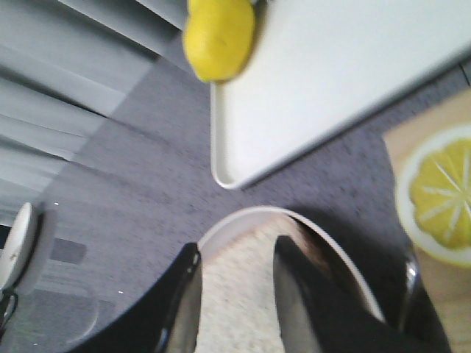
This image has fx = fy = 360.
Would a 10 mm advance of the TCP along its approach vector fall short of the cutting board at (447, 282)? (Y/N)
Y
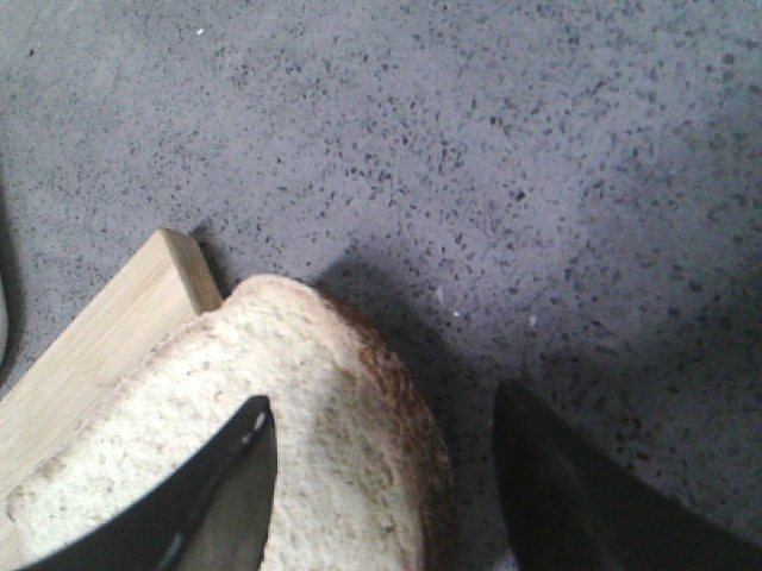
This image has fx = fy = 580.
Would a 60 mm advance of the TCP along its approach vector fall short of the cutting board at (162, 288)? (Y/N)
Y
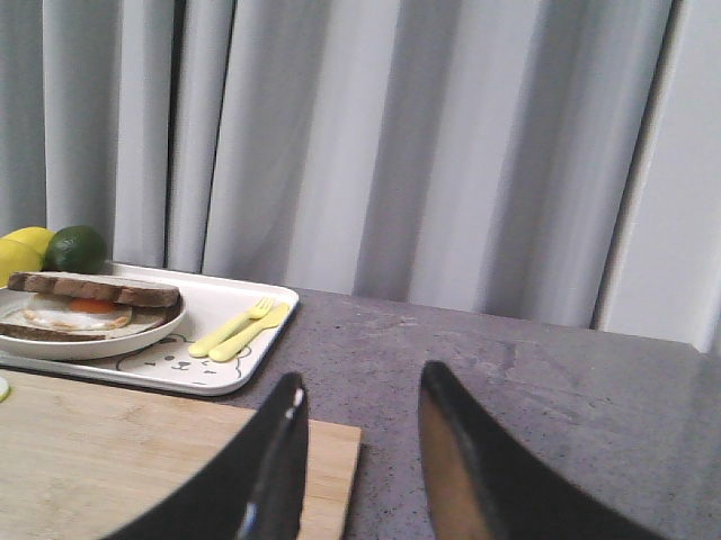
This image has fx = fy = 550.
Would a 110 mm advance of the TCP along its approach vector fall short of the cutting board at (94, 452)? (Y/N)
Y
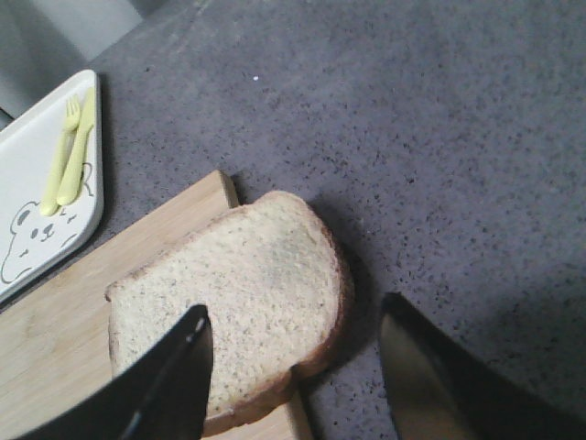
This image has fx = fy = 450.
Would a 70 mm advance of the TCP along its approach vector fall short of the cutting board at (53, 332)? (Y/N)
Y
